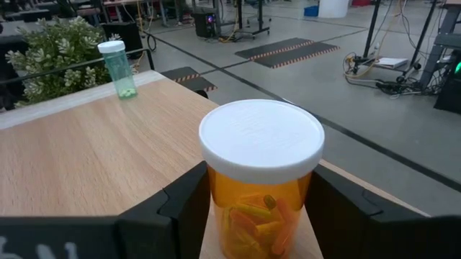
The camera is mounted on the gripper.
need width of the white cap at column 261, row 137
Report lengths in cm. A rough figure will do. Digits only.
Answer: 4
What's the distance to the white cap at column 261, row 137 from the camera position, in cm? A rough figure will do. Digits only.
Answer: 9
